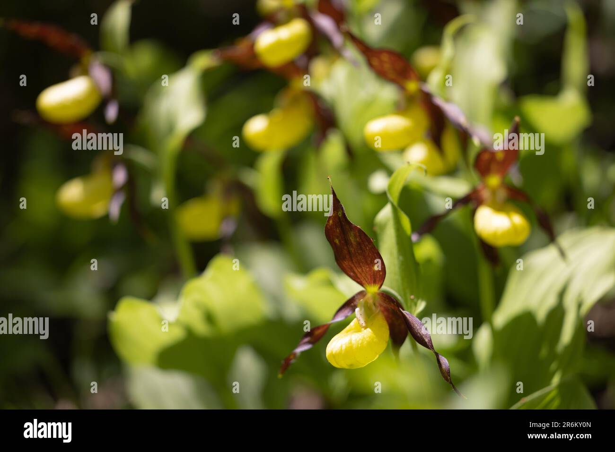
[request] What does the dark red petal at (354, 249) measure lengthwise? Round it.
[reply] 2 inches
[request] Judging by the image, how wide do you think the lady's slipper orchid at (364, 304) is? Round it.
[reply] 3 inches
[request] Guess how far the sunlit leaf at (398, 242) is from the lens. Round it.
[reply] 15 inches
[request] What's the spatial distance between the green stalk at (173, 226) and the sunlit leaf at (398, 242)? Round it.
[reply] 8 inches
